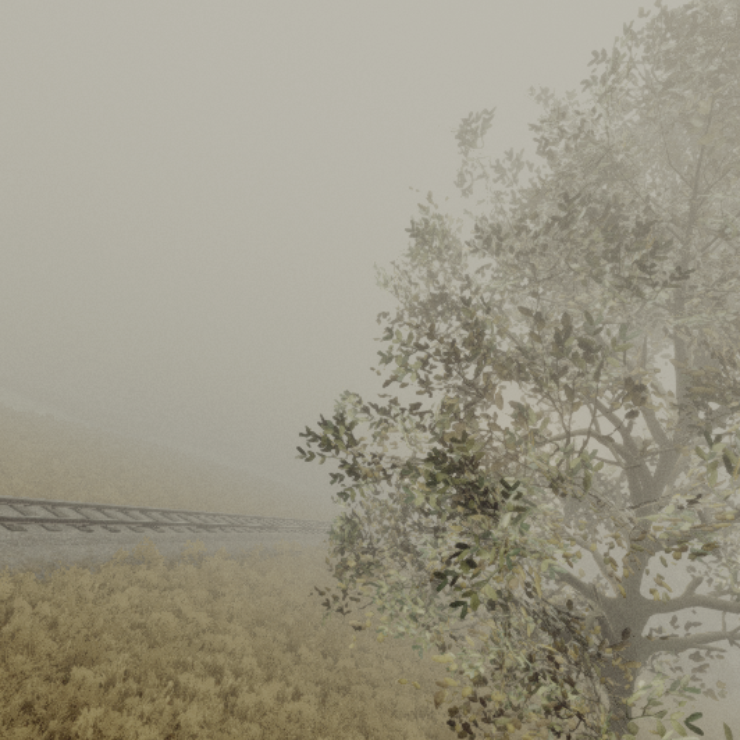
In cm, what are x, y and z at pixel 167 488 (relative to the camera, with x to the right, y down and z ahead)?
(-1275, 744, 2733)

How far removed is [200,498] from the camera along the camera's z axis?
28098 millimetres

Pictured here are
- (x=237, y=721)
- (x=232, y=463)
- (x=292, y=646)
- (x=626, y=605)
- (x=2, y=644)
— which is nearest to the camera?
(x=2, y=644)

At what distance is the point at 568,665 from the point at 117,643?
8.93 metres

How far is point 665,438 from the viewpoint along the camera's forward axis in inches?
413

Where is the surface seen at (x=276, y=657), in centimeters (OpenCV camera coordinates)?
(-226, 680, 1057)

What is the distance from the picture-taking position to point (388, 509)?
1087cm

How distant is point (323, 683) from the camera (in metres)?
10.9

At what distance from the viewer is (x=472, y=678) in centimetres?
674

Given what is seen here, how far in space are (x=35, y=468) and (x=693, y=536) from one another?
24445 millimetres

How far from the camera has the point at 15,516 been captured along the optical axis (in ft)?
37.8

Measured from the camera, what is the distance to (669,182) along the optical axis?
10.1m

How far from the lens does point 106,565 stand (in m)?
11.9

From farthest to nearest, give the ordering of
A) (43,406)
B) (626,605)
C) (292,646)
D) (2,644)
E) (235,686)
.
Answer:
(43,406), (292,646), (626,605), (235,686), (2,644)

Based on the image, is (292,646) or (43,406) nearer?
(292,646)

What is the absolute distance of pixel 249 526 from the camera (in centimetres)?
2250

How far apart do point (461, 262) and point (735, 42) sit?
208 inches

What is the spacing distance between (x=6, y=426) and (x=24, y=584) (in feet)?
75.4

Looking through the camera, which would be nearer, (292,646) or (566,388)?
(566,388)

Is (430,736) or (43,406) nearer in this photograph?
(430,736)
